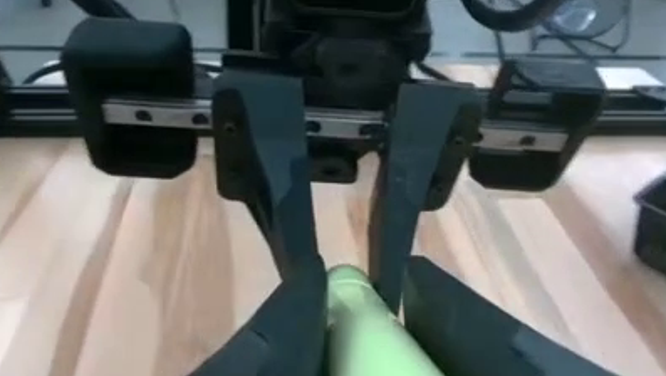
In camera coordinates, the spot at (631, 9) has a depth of 3710 mm.
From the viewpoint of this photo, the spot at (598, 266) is 416 mm away.
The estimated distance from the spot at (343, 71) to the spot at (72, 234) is 296 mm.
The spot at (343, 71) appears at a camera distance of 193 mm.
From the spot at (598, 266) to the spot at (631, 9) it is 3967 mm.
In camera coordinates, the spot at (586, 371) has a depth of 63 mm.
